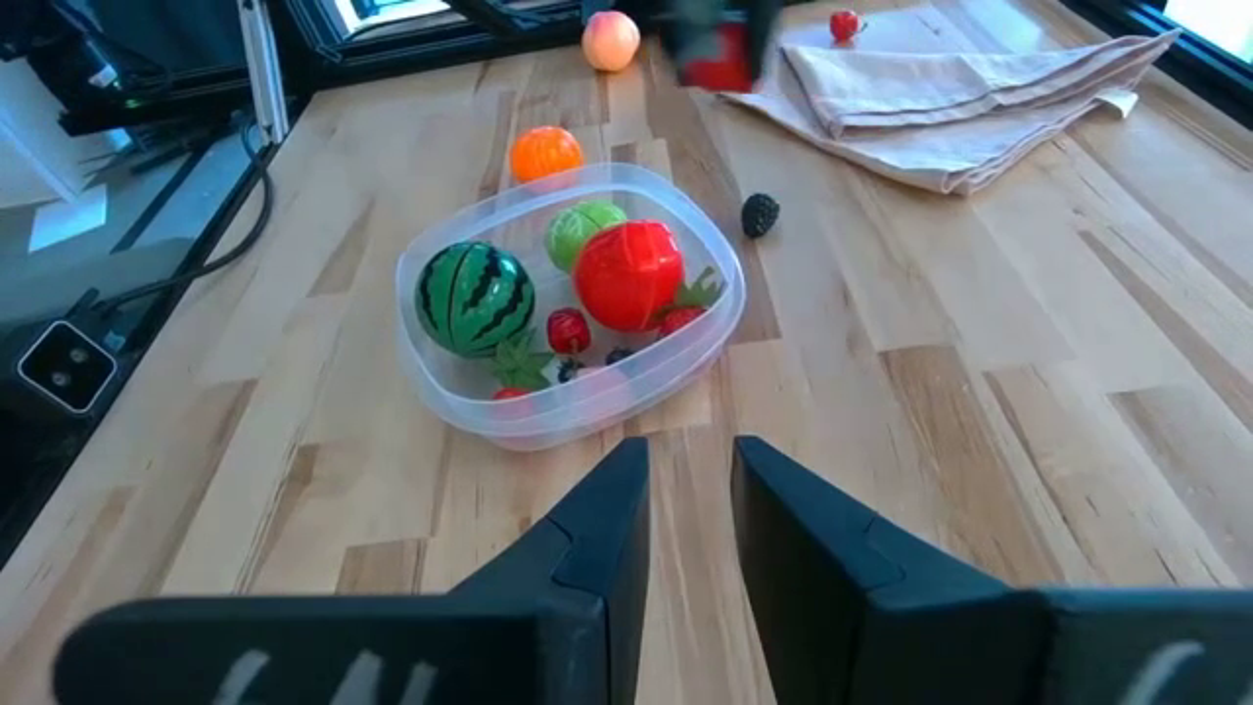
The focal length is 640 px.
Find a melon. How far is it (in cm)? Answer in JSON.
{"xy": [476, 294], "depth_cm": 30.3}
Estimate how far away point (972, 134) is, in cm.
42.6
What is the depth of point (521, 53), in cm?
64.9
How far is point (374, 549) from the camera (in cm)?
28.1
